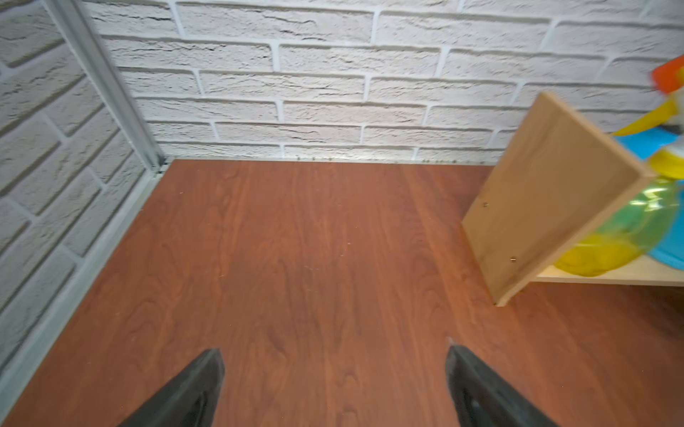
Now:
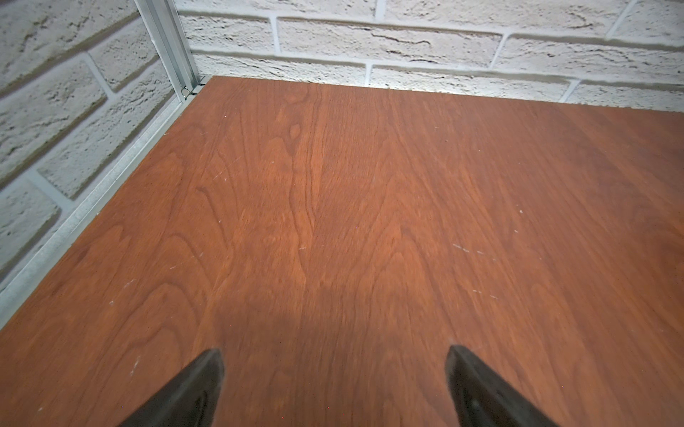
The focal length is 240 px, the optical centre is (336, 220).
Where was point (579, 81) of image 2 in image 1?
[418, 148]
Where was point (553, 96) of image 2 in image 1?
[406, 157]
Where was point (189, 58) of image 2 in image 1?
[155, 146]
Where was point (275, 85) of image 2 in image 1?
[217, 165]
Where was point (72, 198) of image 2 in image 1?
[82, 256]
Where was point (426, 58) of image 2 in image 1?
[318, 140]
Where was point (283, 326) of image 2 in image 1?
[207, 316]
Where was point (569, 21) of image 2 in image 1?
[397, 118]
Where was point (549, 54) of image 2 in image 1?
[393, 135]
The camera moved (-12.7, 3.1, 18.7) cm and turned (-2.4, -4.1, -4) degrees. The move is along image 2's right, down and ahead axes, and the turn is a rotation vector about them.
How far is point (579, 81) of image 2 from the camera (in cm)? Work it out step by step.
Same point in image 1: (418, 148)
Lens distortion: small, but non-square pixels can throw off triangulation
Depth by eye ≈ 36.6 cm
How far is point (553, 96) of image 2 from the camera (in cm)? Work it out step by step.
Same point in image 1: (406, 157)
Lens distortion: small, but non-square pixels can throw off triangulation
Depth by eye ≈ 38.3 cm
